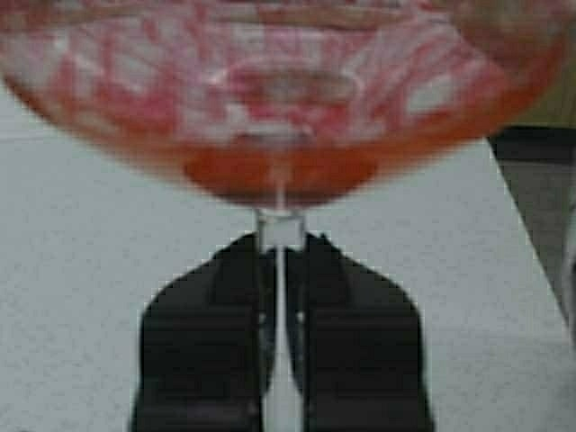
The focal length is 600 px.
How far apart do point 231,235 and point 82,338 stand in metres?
0.132

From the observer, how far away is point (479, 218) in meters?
0.431

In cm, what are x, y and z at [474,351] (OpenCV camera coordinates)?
(9.3, 6.0, 30.0)

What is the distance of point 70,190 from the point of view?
477mm

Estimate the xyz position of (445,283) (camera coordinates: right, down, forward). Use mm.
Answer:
(92, 31, 354)

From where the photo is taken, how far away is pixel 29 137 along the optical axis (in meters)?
0.591

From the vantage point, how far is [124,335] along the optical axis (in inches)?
12.35

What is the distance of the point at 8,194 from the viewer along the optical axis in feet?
1.541

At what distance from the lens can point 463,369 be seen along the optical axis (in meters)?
0.289

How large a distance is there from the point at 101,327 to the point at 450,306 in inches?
7.56

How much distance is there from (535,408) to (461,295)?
8.9 cm

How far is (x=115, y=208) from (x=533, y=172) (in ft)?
8.821

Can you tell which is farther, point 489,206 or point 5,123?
point 5,123

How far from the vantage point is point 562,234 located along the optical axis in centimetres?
223.3

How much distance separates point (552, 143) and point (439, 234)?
9.989ft

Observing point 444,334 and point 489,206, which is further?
point 489,206

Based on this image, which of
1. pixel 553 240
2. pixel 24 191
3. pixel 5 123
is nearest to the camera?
pixel 24 191

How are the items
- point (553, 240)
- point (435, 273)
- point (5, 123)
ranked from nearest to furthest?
point (435, 273), point (5, 123), point (553, 240)

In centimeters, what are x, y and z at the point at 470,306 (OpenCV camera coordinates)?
(10.1, 4.2, 33.4)

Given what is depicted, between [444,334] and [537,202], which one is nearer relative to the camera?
[444,334]

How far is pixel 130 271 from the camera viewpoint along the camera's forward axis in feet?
1.210

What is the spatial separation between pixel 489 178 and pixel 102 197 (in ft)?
1.033

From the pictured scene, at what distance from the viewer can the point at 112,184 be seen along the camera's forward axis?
486 millimetres
